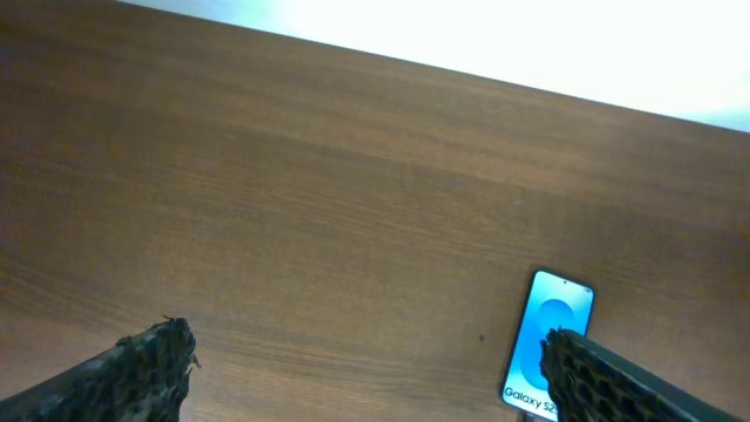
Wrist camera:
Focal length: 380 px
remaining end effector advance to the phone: 285 mm
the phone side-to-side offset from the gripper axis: 217 mm right
